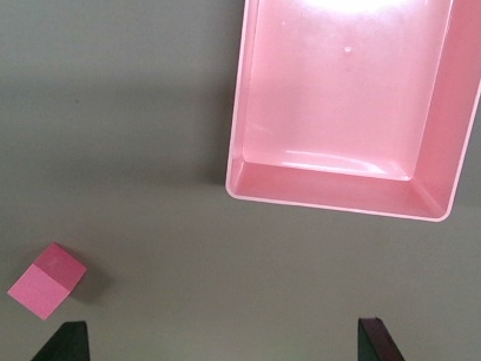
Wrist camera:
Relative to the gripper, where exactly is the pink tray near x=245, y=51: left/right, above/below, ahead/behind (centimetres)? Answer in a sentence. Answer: Seen from the gripper's frame, the fingertips reach the pink tray near x=245, y=51 by moving 0.6 cm right, 13.5 cm up and 32.1 cm forward.
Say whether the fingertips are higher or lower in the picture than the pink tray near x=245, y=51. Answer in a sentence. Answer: In the picture, the fingertips appear lower than the pink tray near x=245, y=51.
